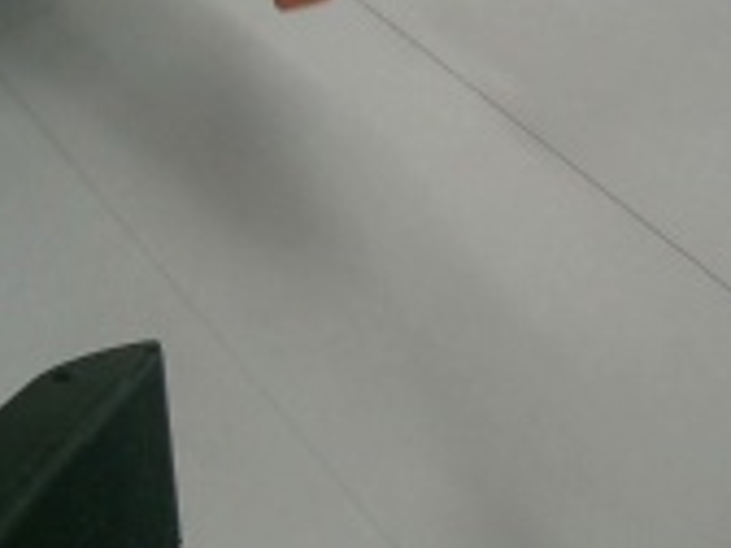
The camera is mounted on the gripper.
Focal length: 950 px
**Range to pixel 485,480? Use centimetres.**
19.4 centimetres

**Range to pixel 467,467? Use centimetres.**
19.7 centimetres

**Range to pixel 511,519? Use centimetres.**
18.8 centimetres

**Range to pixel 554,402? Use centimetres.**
20.0 centimetres

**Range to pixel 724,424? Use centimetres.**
18.7 centimetres

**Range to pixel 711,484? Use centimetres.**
18.2 centimetres

